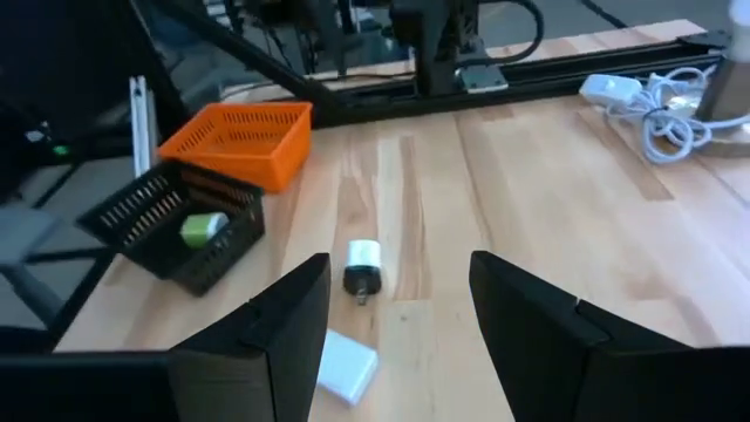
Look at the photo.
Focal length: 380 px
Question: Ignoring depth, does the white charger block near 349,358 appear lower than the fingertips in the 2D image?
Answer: yes

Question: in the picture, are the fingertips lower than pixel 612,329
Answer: no

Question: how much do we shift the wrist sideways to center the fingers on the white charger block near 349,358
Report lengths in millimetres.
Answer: left by 27 millimetres

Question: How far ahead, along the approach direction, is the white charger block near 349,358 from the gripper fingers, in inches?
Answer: 4 inches

